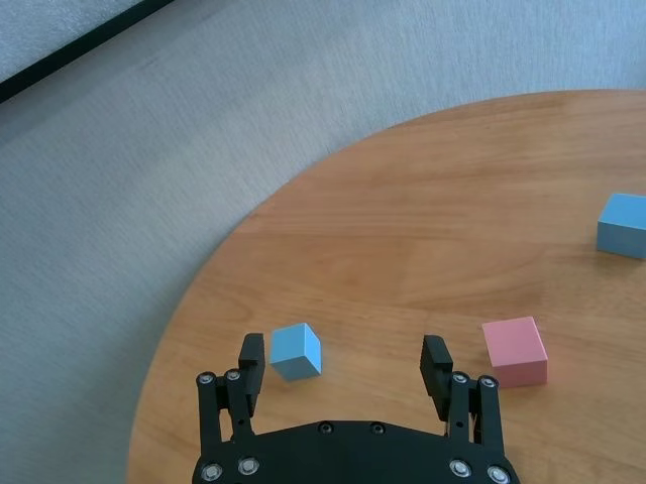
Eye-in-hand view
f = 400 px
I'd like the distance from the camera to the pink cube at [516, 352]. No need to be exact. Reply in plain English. I'd estimate 231 millimetres.
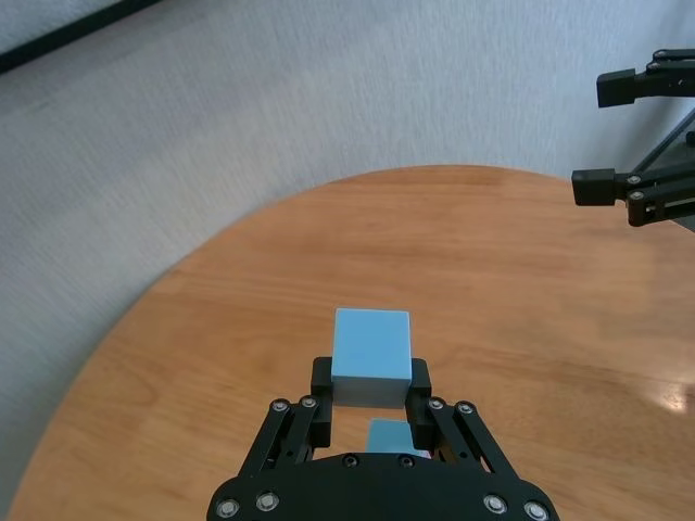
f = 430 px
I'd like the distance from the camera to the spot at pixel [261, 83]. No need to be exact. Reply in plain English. I'd estimate 470 millimetres.
